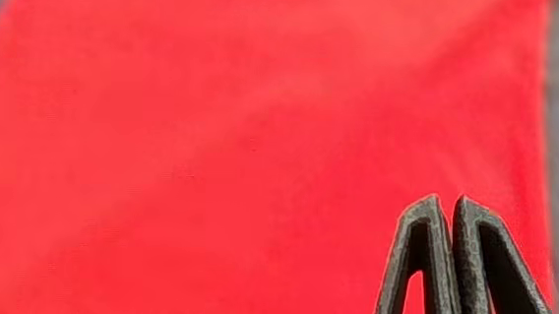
Guess how far the spot at pixel (463, 176) is from the lens. -> 392 millimetres
How much distance separates the camera from the spot at pixel (171, 40)? -> 523 millimetres
Please report the distance between the lens and the spot at pixel (408, 17). -> 469 millimetres
What's the depth of the spot at pixel (75, 155) in this frame? -> 483 millimetres
Of the spot at pixel (518, 176) and the spot at pixel (116, 160), which sits deeper in the scene? -> the spot at pixel (116, 160)
How far back from the lens is the spot at pixel (330, 186)? -> 416 millimetres
Please give distance of the spot at pixel (408, 17) from the spot at pixel (75, 155). -> 259 millimetres
